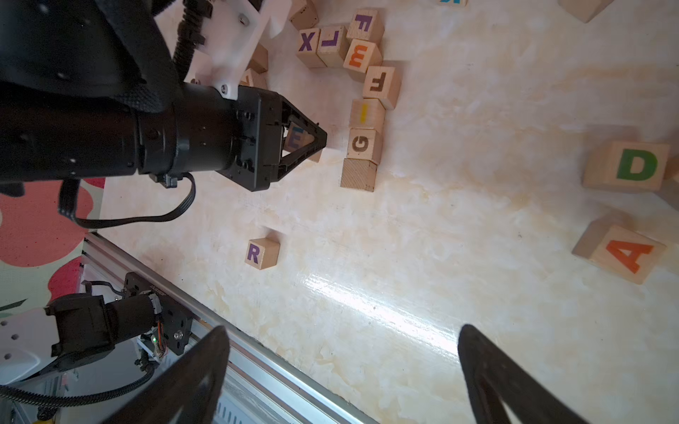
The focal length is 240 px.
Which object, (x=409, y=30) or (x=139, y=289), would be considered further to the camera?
(x=139, y=289)

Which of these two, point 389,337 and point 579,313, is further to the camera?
point 389,337

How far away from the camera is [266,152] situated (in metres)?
0.17

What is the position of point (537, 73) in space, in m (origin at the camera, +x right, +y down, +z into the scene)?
(0.177, -0.111, 0.213)

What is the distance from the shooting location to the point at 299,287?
30.8 cm

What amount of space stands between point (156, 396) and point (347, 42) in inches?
12.21

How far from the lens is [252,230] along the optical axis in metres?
0.34

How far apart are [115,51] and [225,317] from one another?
0.35 meters

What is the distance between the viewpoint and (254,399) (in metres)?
0.33

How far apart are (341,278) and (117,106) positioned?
237mm

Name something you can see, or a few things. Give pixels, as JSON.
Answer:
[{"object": "cube", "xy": [625, 254]}]

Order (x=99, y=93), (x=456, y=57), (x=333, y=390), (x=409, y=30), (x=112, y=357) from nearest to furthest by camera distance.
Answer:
(x=99, y=93)
(x=456, y=57)
(x=409, y=30)
(x=333, y=390)
(x=112, y=357)

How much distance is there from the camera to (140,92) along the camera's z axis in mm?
105

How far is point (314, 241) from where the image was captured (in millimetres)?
301

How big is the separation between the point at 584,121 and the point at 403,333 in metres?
0.24

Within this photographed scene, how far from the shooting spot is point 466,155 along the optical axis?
9.19 inches

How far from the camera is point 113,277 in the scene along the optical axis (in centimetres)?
49.9

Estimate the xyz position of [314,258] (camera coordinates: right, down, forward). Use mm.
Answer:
(-31, 62, 300)
